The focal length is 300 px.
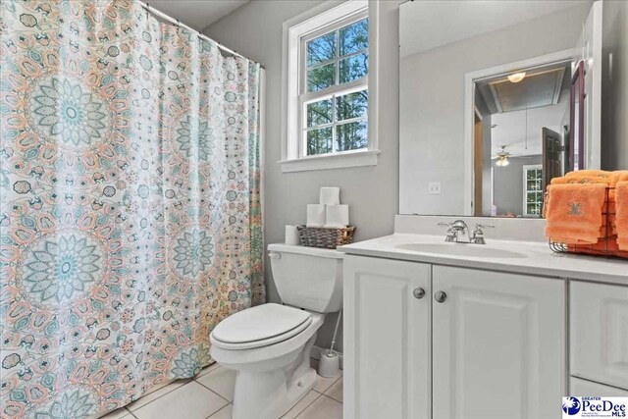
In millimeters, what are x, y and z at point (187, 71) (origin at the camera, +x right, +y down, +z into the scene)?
(-701, -769, 1680)

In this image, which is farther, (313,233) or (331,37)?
(331,37)

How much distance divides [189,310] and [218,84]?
52.6 inches

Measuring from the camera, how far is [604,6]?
3.81ft

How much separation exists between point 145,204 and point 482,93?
171 cm

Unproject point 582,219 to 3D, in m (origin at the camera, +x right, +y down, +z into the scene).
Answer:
(0.80, 0.03, 0.90)

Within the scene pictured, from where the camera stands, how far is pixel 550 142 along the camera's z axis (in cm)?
129

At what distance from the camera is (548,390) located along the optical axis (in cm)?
80

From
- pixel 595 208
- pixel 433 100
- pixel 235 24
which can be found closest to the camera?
pixel 595 208

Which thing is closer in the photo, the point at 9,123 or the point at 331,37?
the point at 9,123

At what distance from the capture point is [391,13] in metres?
1.63

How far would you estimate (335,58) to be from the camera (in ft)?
6.62

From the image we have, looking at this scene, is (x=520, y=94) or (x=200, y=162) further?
(x=200, y=162)

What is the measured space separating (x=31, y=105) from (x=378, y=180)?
1554 mm

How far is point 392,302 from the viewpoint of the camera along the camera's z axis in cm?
104

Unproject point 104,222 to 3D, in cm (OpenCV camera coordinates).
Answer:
(-95, 6, 137)

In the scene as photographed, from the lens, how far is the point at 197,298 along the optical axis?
5.69 ft

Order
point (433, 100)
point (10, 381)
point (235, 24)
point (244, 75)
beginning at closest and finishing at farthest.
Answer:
1. point (10, 381)
2. point (433, 100)
3. point (244, 75)
4. point (235, 24)

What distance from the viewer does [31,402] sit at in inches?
46.4

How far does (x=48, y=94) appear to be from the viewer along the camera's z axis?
121cm

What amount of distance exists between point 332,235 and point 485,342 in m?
0.90

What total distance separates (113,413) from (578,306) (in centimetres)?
187

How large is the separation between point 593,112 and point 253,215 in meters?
1.79
